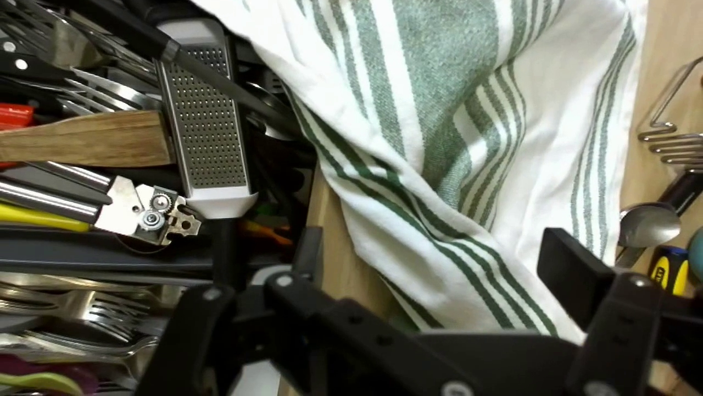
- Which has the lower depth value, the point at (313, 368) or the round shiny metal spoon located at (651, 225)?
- the point at (313, 368)
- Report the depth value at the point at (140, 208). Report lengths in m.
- 0.350 m
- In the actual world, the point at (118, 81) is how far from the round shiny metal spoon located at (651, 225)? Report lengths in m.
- 0.477 m
